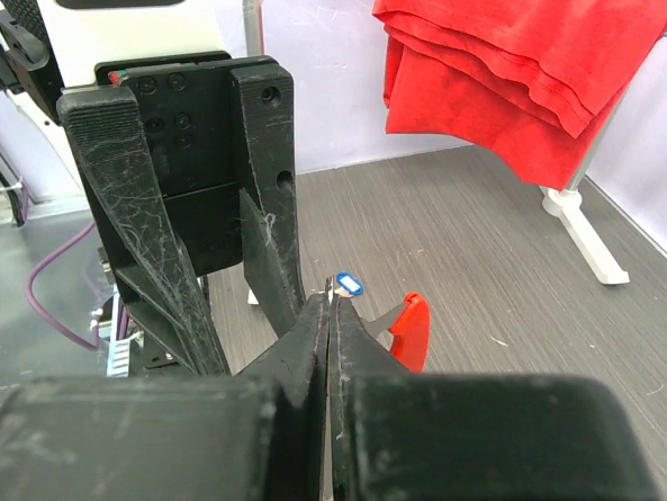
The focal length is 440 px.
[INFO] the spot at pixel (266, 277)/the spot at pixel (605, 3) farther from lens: The spot at pixel (605, 3)
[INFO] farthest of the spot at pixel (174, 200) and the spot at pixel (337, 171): The spot at pixel (337, 171)
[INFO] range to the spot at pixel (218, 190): 18.9 centimetres
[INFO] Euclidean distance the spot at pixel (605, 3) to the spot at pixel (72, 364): 75.0 centimetres
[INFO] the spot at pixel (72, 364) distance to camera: 57.9 centimetres
